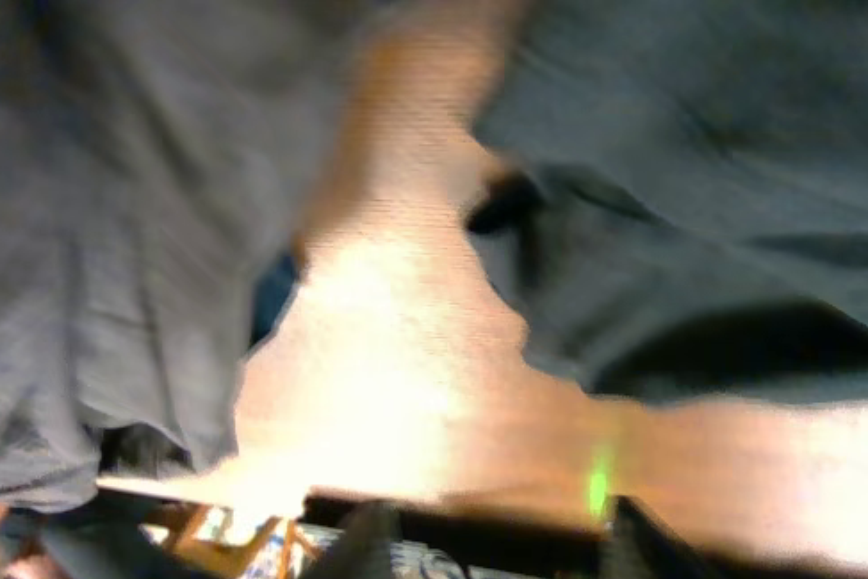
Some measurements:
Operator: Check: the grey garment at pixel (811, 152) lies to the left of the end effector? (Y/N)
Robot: N.
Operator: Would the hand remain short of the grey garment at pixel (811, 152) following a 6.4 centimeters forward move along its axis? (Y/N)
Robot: N.
